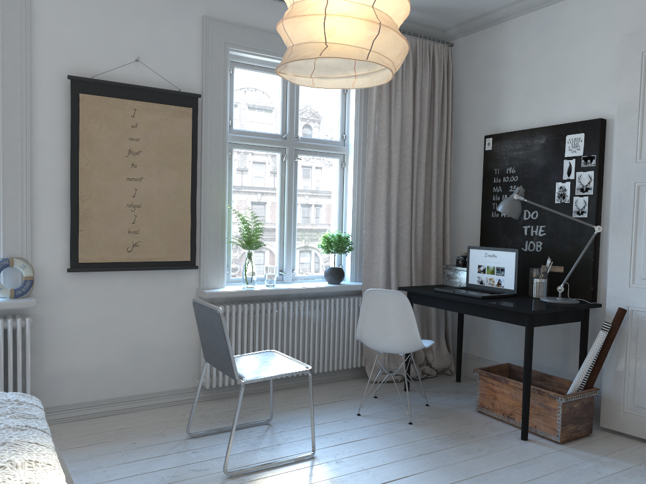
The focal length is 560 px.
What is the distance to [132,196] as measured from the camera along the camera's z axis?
3432 millimetres

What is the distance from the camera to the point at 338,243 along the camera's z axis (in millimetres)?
4123

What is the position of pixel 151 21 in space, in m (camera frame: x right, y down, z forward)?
(-1.06, -1.43, 3.46)

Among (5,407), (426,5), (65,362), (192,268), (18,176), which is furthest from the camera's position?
(426,5)

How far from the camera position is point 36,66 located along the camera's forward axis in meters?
3.15

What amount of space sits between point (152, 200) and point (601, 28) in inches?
119

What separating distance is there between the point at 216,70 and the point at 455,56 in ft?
6.80

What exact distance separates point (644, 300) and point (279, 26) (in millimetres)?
2787

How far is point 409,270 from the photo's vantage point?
170 inches

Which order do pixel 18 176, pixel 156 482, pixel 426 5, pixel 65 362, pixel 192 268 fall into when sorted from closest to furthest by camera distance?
pixel 156 482, pixel 18 176, pixel 65 362, pixel 192 268, pixel 426 5

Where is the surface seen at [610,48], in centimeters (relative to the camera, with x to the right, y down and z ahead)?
(180, -127, 349)

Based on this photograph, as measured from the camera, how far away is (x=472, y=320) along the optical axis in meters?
4.49

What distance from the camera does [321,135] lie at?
4303 millimetres

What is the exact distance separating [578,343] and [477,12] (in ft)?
8.25

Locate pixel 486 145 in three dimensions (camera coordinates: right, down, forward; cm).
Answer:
(125, -82, 428)

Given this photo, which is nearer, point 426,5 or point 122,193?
point 122,193

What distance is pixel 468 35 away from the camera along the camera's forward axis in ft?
14.8

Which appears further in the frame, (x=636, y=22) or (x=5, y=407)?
(x=636, y=22)

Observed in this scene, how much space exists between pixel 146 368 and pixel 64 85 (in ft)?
5.84

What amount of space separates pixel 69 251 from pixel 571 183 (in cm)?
318

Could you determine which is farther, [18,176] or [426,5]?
[426,5]

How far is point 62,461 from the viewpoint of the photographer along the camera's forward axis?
1684 mm

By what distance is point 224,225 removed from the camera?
3.78 m
